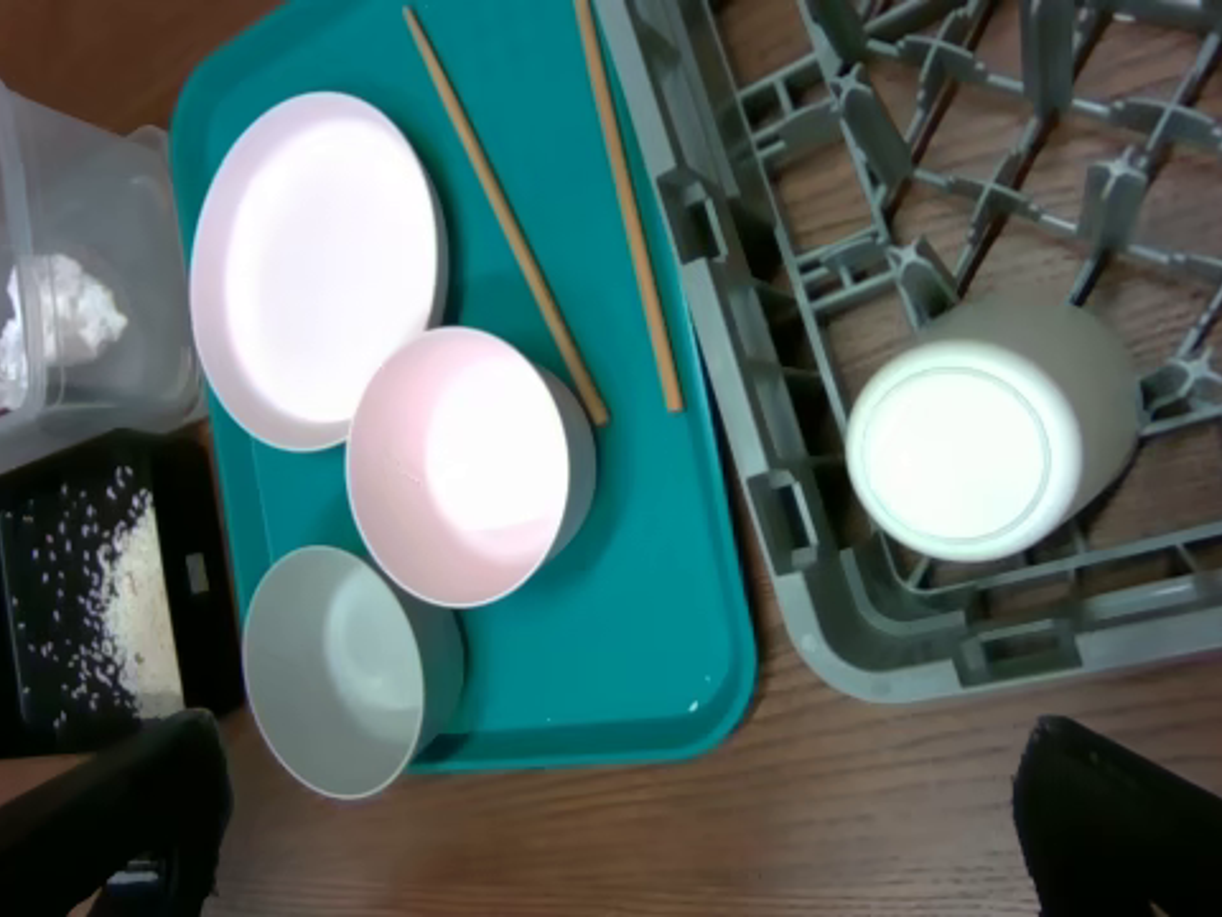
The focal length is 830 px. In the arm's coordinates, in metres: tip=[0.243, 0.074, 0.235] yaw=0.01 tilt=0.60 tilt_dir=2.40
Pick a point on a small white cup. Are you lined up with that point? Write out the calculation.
Small white cup: at (981, 436)
Spot straight below the gripper: (911, 531)
Error right in the image ≈ 0.030 m
Error up in the image ≈ 0.037 m
Image right, in the arm's axes = (cos(yaw), sin(yaw)) = (cos(0.01), sin(0.01)) = (1.000, 0.010)
Image up, in the arm's axes = (-sin(yaw), cos(yaw)) = (-0.010, 1.000)
Move = error right × image right + error up × image up = 0.030 × (1.000, 0.010) + 0.037 × (-0.010, 1.000) = (0.030, 0.037) m
Target = tip + move = (0.243, 0.074) + (0.030, 0.037) = (0.273, 0.111) m
Length of the move = √(0.030² + 0.037²) = 0.048 m
Lined up (within 0.02 m)? 0.048 ≥ 0.02, so no
